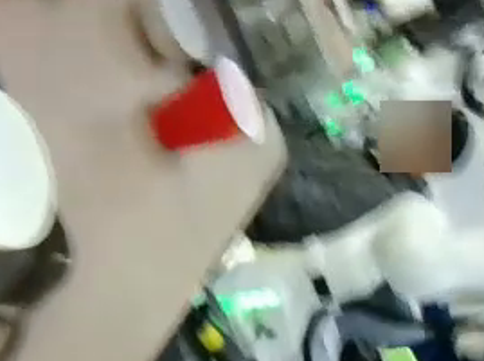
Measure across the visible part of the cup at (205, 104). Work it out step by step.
Physical span ≈ 8.1 cm
Edges: (202, 72), (209, 142)
Apparent span = sqrt((209 - 202)^2 + (142 - 72)^2) = 70 px
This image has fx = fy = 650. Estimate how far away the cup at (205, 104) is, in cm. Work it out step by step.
Distance from the camera = focal length * physical span / apparent span = 650 * 8.1 / 70 = 75.2 cm
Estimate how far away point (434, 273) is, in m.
1.002
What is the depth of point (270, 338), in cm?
116.1
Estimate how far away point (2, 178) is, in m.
0.413
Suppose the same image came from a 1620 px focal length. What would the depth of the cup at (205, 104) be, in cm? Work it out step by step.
Distance from the camera = focal length * physical span / apparent span = 1620 * 8.1 / 70 = 187.5 cm
